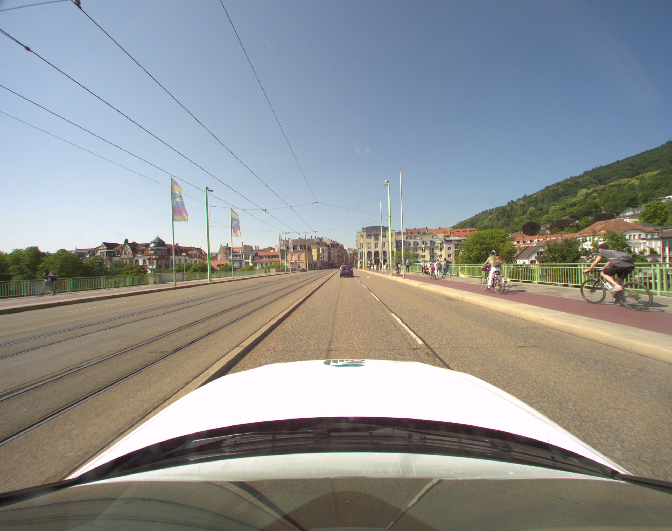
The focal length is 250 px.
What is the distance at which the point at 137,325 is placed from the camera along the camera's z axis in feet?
22.0

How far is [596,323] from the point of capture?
5202 mm

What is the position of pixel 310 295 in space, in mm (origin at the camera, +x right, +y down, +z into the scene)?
(-1546, 1574, 12844)

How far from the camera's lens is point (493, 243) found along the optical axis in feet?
196

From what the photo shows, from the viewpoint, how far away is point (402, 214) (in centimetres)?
2259

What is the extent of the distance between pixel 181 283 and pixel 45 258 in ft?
292

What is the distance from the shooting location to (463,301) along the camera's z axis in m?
9.80

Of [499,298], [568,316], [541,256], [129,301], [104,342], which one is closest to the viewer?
[104,342]

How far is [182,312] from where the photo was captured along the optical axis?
8.46m

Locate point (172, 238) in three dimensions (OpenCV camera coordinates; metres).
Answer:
(-15.24, -2.29, 22.80)

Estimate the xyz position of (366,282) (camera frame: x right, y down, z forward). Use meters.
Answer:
(2.23, 1.58, 22.05)

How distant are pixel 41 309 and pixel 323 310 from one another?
556 inches

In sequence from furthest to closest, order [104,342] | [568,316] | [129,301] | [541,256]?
[541,256]
[129,301]
[568,316]
[104,342]

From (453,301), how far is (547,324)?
4.16 meters

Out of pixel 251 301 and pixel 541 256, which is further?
pixel 541 256

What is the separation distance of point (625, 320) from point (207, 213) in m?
32.5

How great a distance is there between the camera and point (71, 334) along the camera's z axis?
590 cm

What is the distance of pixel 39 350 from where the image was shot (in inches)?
186

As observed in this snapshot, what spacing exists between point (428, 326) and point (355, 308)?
10.4 ft

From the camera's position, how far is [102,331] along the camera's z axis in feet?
20.3

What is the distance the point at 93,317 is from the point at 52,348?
390 cm

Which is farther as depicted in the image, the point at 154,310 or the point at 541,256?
the point at 541,256
